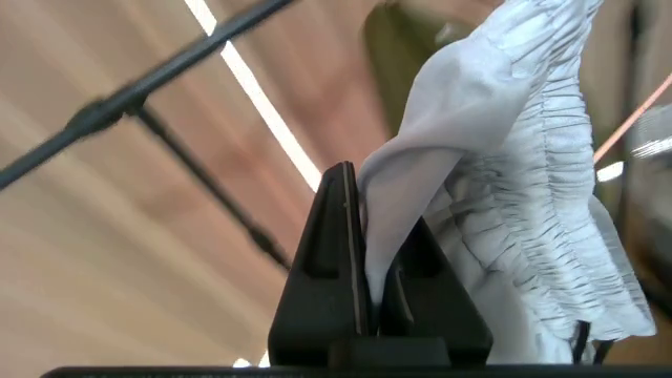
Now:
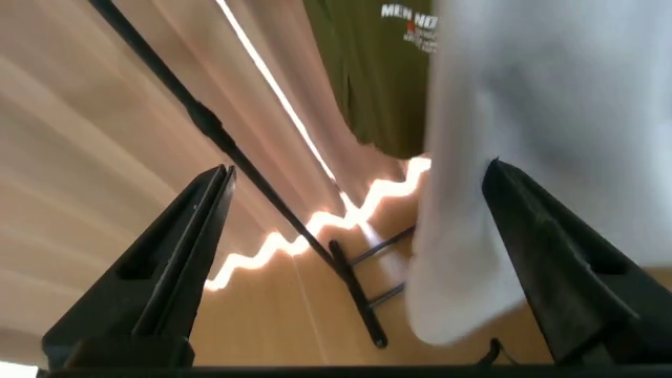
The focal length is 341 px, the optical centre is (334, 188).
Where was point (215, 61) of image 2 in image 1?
[268, 174]
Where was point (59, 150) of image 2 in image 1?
[128, 252]
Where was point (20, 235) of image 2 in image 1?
[84, 326]
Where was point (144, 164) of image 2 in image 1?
[198, 262]
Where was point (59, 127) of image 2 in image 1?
[131, 233]
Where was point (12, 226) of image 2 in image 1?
[78, 318]
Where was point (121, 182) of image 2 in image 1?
[176, 278]
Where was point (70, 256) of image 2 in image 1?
[123, 345]
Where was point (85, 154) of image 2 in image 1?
[149, 255]
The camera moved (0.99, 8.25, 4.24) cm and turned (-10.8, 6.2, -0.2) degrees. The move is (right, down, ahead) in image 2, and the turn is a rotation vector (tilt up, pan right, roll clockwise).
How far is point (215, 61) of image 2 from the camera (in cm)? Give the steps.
Match in image 1: (268, 174)
Lens distortion: small
With the camera's turn undone = (268, 174) rotated by (10.8, -6.2, 0.2) degrees = (226, 107)
Disparity in y = 107 − 61 = 46 px
Pixels from centre = 107 − 188 = -81 px
Depth = (focal length × move down − pixels from centre × move ahead) ÷ disparity = (341 × 8.25 − (-81) × 4.24) ÷ 46 = (2813.25 − (-343.44)) ÷ 46 = 3156.69 ÷ 46 = 68.6 cm
